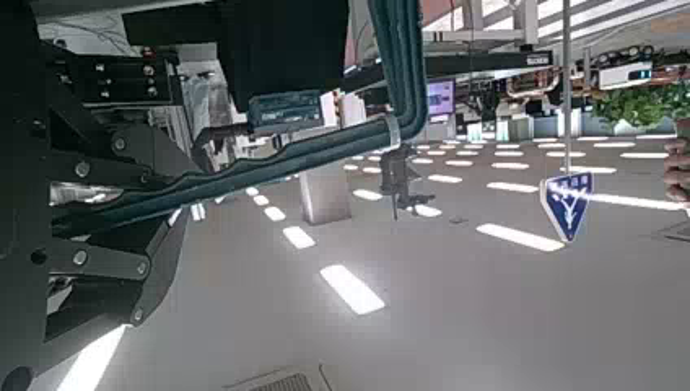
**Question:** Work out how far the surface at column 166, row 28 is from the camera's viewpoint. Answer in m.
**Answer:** 2.246 m.

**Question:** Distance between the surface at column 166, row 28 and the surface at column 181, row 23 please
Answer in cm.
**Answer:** 9.9 cm.

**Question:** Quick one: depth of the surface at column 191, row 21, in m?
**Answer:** 2.311 m.

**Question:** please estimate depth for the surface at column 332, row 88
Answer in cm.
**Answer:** 254.5 cm.

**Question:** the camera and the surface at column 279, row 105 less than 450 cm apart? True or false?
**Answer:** True.

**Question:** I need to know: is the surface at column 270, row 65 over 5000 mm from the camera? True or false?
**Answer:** False.

